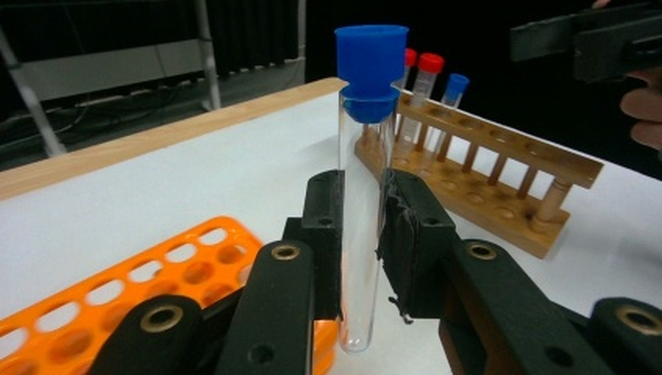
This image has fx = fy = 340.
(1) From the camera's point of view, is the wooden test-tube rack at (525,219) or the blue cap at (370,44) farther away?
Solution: the wooden test-tube rack
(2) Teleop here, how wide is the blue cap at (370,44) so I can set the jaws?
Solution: roughly 13 millimetres
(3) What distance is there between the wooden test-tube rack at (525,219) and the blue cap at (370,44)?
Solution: roughly 313 millimetres
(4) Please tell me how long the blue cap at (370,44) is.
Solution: roughly 18 millimetres
